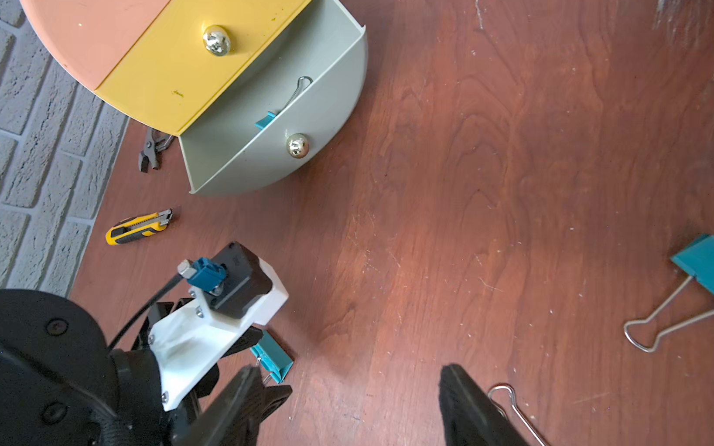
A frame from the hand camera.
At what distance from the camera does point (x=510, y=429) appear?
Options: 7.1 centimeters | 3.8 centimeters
7.1 centimeters
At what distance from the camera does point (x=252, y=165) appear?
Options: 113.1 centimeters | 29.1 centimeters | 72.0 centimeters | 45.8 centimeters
29.1 centimeters
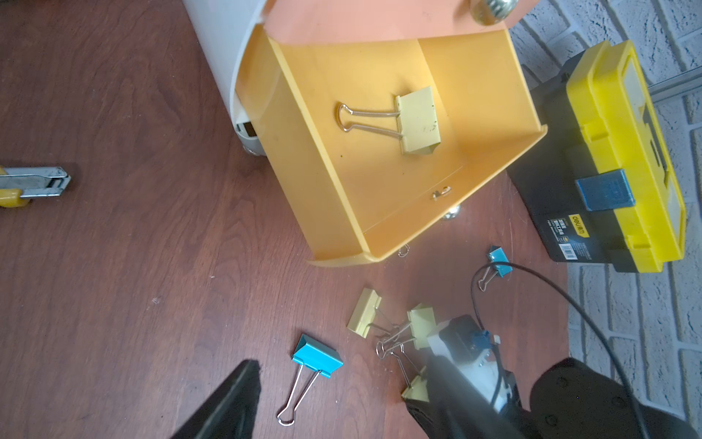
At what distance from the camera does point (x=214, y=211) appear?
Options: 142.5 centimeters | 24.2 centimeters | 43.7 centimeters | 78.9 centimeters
24.2 centimeters
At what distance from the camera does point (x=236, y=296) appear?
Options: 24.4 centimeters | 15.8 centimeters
24.4 centimeters
